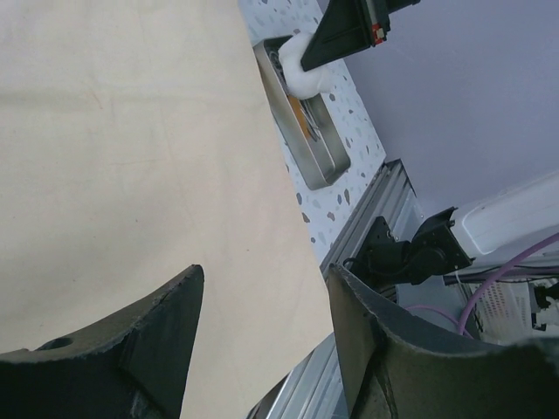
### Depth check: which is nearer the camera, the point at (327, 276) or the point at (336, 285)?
point at (336, 285)

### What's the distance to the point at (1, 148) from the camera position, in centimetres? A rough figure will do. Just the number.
21

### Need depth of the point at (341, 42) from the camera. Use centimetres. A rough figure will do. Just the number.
38

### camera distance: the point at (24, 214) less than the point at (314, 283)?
Yes.

